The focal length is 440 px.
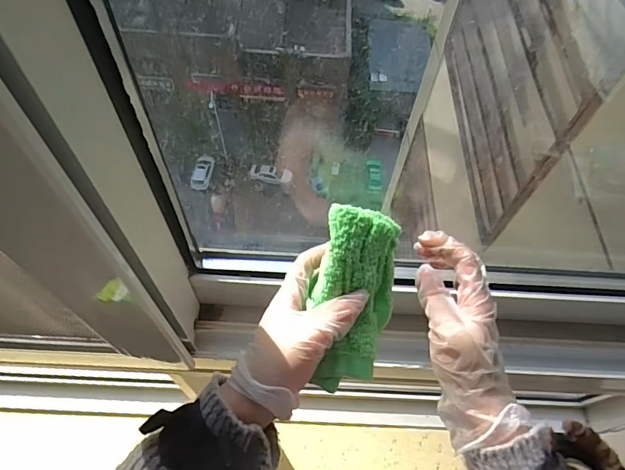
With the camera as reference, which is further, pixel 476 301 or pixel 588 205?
pixel 588 205

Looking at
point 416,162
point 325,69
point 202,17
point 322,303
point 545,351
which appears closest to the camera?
point 202,17

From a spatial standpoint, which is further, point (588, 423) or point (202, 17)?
point (588, 423)

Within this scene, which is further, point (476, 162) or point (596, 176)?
point (476, 162)

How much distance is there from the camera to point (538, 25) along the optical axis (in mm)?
1499

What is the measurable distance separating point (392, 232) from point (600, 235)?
101.2 centimetres

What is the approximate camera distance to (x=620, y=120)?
1.02 meters

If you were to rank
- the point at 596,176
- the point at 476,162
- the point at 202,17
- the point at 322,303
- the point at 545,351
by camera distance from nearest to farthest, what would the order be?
1. the point at 202,17
2. the point at 322,303
3. the point at 545,351
4. the point at 596,176
5. the point at 476,162

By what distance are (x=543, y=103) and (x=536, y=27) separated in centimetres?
27.0

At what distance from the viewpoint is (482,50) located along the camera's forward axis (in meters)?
1.95

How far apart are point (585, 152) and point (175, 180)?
1.17 metres

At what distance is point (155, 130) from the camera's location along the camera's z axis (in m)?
0.31

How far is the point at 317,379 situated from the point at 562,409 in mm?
736

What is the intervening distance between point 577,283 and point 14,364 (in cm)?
105.3

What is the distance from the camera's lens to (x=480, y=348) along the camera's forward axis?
0.32m

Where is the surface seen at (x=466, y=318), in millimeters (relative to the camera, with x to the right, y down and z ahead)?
(116, 63, 330)

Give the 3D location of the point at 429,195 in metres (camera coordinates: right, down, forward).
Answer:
(0.686, -0.230, 2.568)

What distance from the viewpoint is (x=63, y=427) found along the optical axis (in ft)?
2.95

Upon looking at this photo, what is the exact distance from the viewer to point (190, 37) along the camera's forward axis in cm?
24.5

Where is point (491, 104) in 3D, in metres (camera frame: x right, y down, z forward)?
(0.783, -0.570, 1.910)

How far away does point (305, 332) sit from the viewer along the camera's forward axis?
0.32 m

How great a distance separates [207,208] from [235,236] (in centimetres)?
4.8

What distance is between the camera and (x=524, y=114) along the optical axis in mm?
1584
